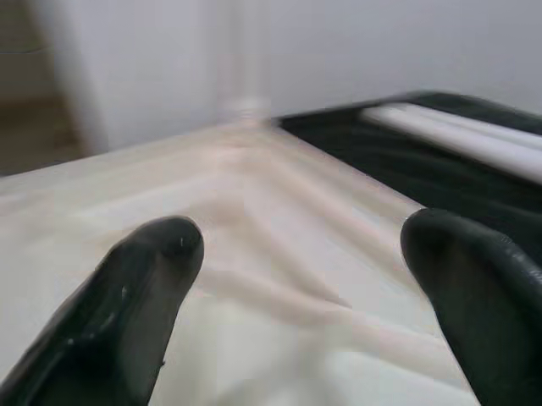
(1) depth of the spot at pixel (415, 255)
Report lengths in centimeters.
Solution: 9.4 centimeters
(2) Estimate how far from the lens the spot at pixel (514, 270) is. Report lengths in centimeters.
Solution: 6.4 centimeters
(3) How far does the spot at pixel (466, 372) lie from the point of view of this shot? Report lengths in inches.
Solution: 3.0 inches
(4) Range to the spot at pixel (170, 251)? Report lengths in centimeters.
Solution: 8.0 centimeters
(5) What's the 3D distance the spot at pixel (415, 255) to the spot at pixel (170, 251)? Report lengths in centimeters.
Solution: 6.4 centimeters
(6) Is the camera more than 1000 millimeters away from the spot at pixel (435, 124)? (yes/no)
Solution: no
